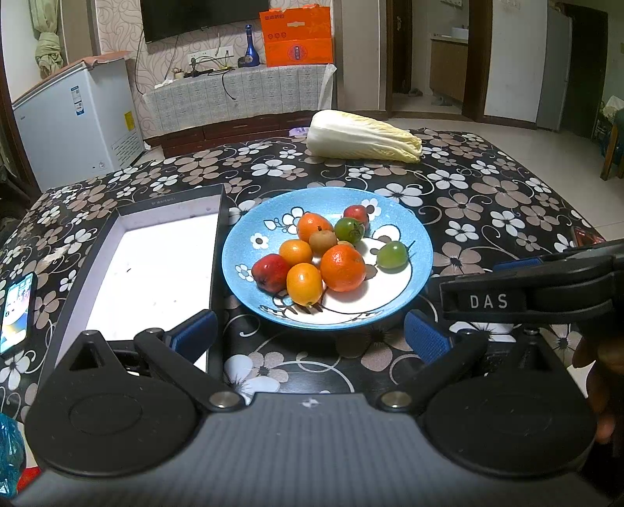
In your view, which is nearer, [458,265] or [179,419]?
[179,419]

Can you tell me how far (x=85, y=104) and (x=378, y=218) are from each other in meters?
1.901

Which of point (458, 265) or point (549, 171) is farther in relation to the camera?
point (549, 171)

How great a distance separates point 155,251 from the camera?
1.098ft

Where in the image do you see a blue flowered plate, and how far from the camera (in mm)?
[419,250], 275 mm

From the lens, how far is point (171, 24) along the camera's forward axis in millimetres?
1457

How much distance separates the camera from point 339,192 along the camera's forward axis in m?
0.356

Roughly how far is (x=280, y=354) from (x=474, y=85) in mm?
2929

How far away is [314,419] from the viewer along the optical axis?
0.054 metres

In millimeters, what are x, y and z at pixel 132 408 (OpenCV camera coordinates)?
(-40, 36, 48)

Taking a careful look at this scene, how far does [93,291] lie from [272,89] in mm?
1666

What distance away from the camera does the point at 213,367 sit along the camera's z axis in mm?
186

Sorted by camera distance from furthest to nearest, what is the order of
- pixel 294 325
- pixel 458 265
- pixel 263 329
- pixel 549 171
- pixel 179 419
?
pixel 549 171 > pixel 458 265 > pixel 263 329 > pixel 294 325 > pixel 179 419

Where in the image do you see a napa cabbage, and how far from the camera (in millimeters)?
(363, 135), 459 millimeters

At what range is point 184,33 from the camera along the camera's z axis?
1558 millimetres

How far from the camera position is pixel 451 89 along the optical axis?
8.742 feet

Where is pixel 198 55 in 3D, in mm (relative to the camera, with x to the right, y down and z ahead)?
(-835, -1401, 1703)

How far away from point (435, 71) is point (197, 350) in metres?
3.769

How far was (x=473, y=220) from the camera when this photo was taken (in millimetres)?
353
